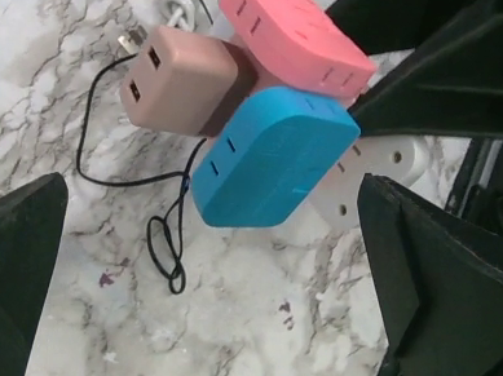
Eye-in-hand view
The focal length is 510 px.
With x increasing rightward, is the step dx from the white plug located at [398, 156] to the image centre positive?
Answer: No
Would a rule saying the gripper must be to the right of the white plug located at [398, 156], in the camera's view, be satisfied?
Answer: No
